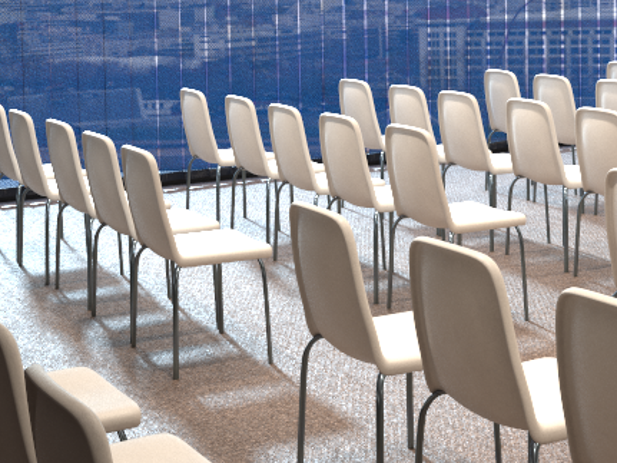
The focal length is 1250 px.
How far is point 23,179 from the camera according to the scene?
695 cm

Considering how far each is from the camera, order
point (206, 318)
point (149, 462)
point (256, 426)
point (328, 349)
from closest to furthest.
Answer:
point (149, 462)
point (256, 426)
point (328, 349)
point (206, 318)

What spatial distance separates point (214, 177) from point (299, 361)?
476 centimetres

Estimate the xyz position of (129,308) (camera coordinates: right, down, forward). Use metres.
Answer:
(-0.86, 0.36, 6.13)

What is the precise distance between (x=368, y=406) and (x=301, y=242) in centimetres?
114

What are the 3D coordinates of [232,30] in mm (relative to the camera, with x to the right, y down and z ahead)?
(-587, -1545, 9601)

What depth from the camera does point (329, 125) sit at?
6.21 metres

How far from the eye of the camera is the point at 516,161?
6.99 m

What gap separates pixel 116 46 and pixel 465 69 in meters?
3.18

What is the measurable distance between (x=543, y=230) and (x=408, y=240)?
2.86 feet

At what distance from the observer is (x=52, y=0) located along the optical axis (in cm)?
889

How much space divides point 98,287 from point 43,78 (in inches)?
115

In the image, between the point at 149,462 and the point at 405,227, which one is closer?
the point at 149,462

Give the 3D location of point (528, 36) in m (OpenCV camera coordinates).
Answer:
(1.94, -1.71, 10.94)

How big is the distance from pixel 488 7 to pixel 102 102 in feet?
12.1

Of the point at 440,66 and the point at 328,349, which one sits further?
the point at 440,66

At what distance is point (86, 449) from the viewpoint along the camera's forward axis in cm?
206

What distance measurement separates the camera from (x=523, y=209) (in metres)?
8.46

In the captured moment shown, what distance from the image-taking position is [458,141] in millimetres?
7285

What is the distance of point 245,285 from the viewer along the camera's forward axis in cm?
654

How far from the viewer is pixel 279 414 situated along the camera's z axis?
4653 millimetres

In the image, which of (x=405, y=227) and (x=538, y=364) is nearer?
(x=538, y=364)

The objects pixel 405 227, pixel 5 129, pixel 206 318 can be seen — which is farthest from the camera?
pixel 405 227
